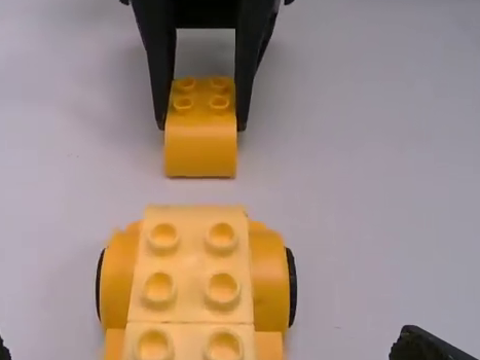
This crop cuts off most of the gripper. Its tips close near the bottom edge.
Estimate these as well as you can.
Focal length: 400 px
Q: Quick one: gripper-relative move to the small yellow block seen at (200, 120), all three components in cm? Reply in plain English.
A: Roughly 0.2 cm to the right, 2.7 cm up and 10.4 cm forward.
